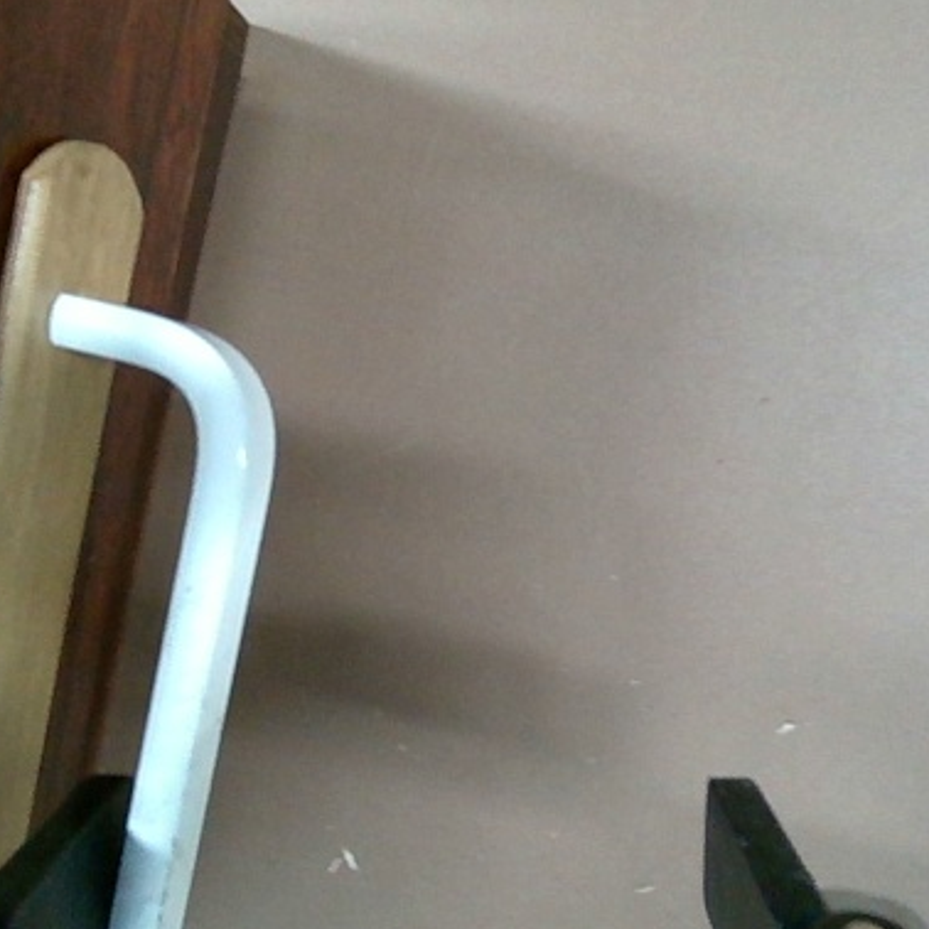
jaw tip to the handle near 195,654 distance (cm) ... 5.7
